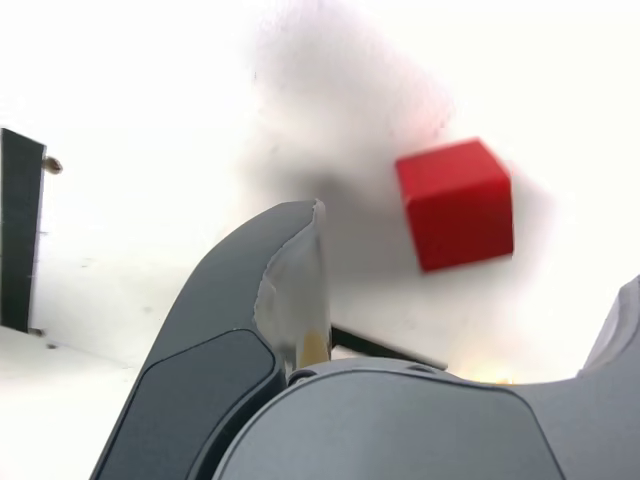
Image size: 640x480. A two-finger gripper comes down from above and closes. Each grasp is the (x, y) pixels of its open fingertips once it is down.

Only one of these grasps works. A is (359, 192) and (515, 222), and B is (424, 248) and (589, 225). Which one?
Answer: A

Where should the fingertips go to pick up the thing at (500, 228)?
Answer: [[377, 210], [516, 177]]

